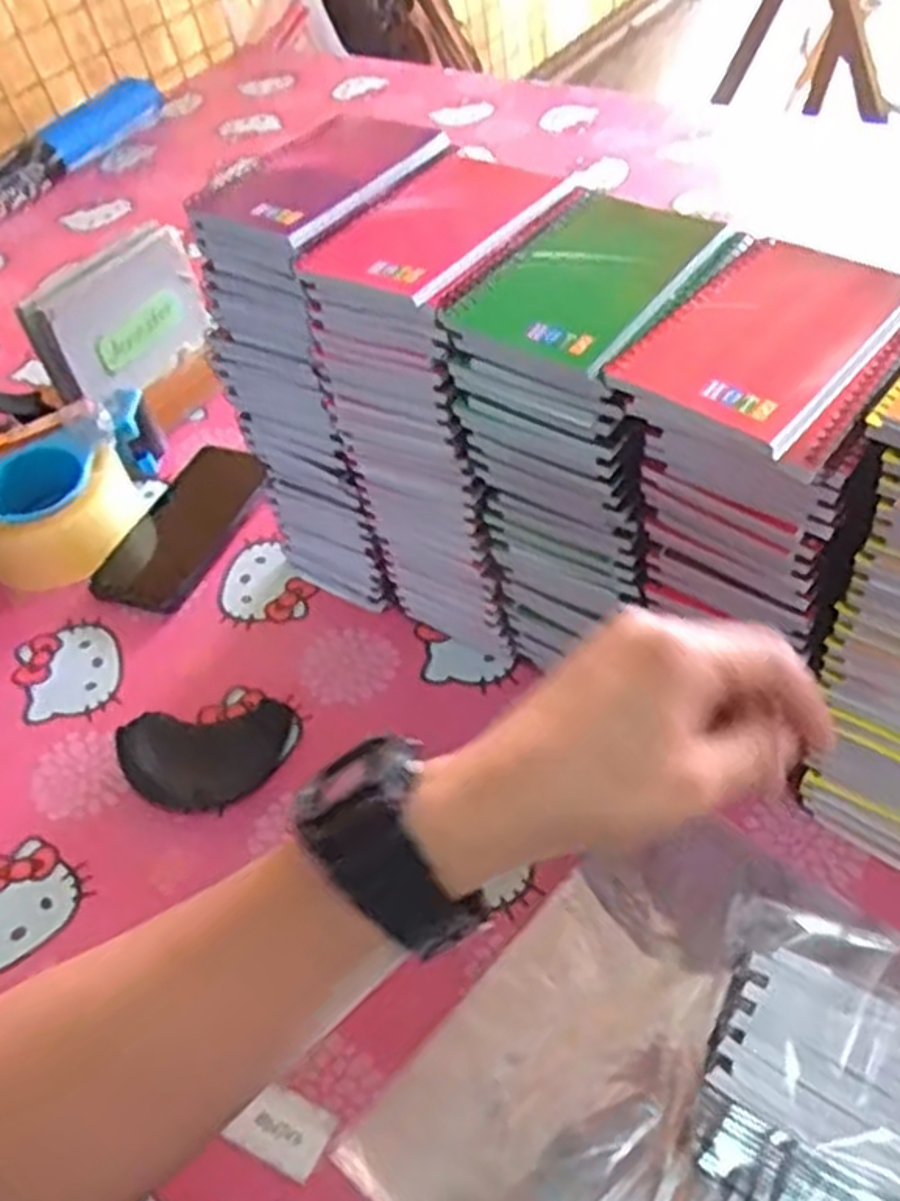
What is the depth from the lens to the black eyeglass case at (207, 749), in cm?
61.5
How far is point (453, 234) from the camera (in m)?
0.51
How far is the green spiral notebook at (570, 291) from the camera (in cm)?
47.6
